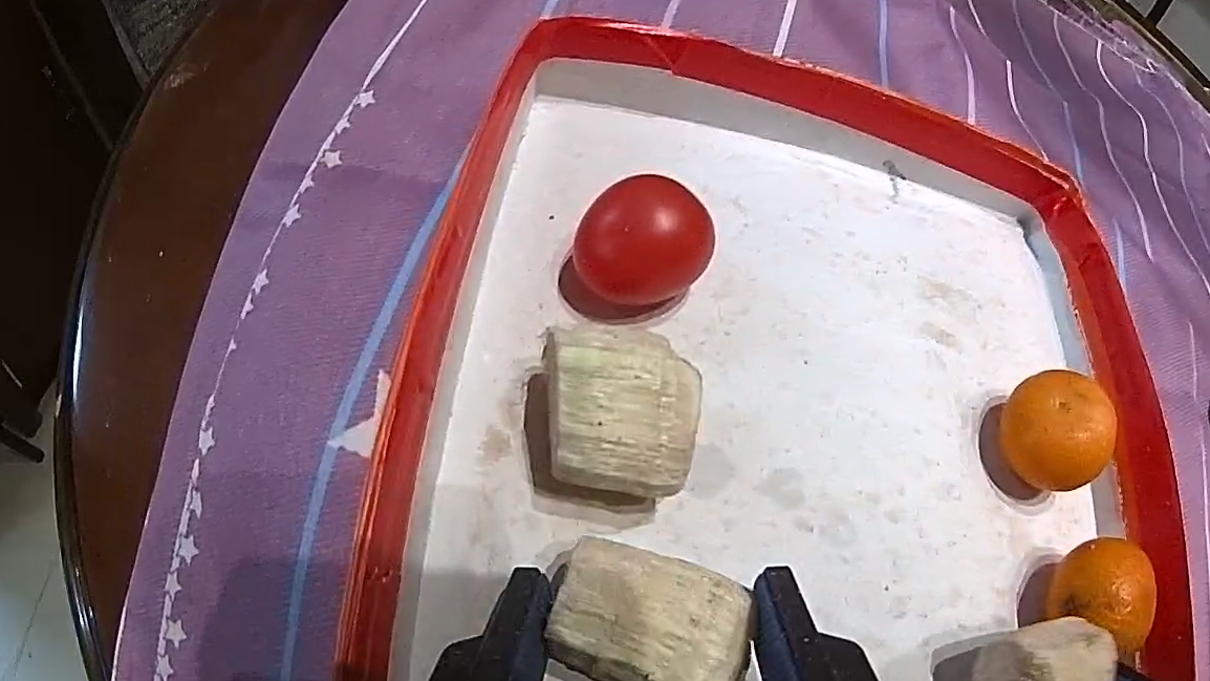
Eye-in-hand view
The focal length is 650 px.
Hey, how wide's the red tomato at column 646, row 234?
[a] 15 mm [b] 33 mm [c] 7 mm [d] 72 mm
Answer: [b]
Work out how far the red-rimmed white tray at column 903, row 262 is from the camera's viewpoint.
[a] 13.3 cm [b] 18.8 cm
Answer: [b]
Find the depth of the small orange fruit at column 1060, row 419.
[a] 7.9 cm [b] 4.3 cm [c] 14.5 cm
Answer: [c]
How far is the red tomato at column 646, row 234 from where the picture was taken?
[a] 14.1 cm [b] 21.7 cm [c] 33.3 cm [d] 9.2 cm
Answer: [a]
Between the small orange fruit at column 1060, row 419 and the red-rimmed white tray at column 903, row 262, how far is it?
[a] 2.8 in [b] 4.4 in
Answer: [a]
